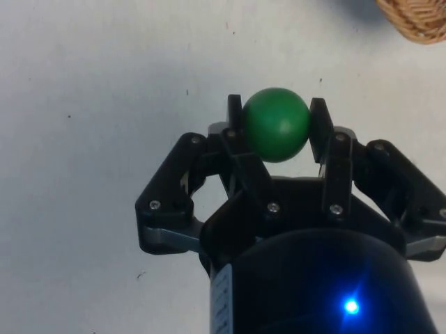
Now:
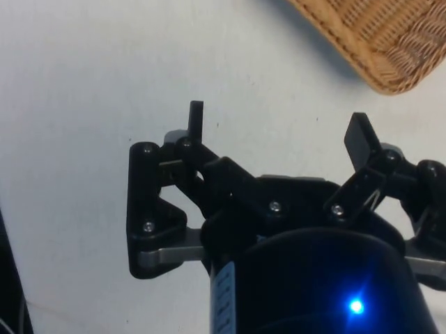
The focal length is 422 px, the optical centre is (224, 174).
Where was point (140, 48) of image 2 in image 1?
out of view
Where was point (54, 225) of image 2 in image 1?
out of view
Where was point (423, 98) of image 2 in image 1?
out of view
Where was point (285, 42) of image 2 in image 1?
out of view
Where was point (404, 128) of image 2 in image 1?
[436, 87]
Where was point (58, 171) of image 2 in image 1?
out of view
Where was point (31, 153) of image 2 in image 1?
out of view
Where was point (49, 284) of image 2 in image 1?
out of view
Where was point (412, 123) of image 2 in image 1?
out of view
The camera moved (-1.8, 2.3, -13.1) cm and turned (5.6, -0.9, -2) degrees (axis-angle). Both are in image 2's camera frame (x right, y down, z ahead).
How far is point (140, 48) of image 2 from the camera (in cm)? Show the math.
In image 1: out of view, so can't triangulate
Estimated depth ≈ 48.8 cm
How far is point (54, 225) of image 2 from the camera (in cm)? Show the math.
In image 1: out of view, so can't triangulate
Estimated depth ≈ 60.2 cm
